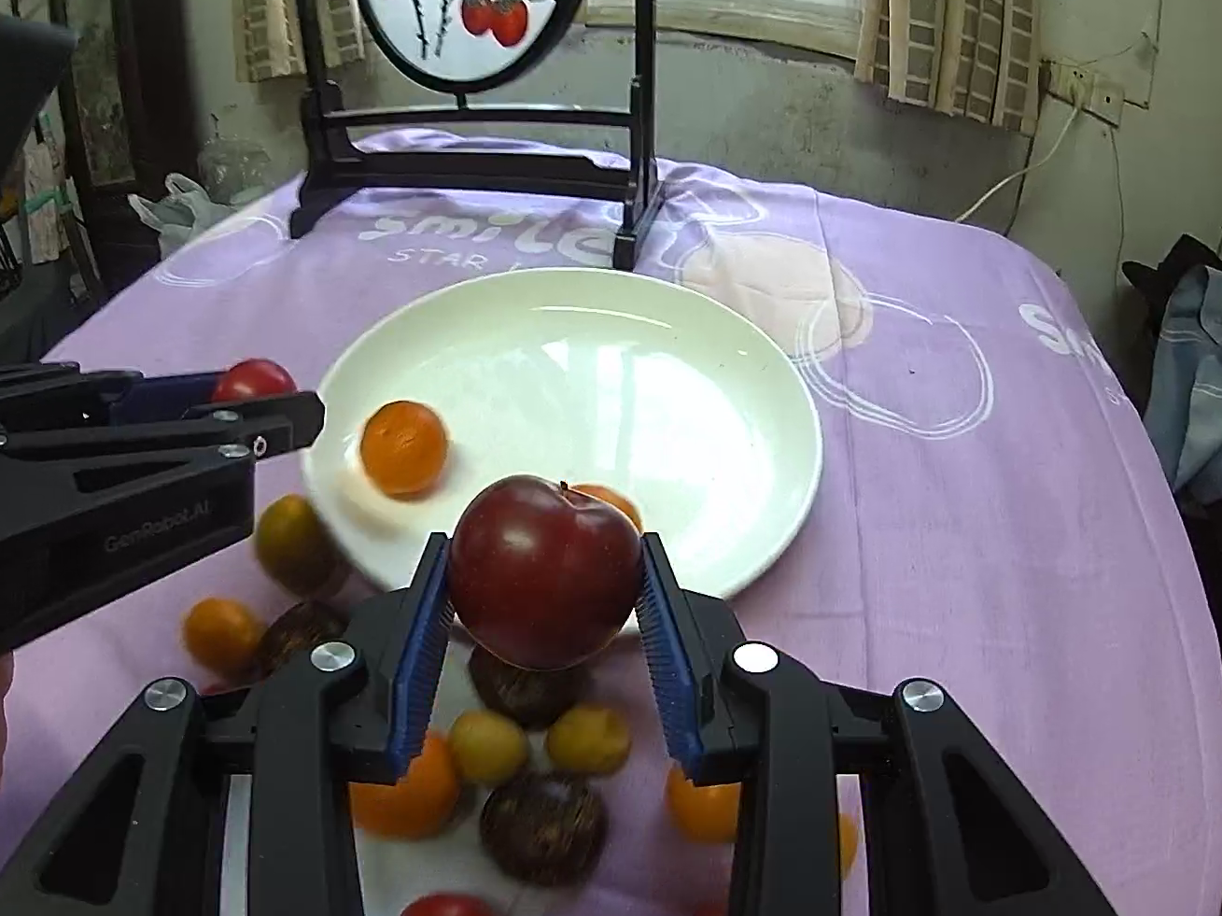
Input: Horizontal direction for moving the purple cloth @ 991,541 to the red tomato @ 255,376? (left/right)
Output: left
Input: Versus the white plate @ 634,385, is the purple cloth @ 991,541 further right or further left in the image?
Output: right
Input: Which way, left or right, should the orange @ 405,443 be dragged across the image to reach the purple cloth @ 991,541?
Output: right
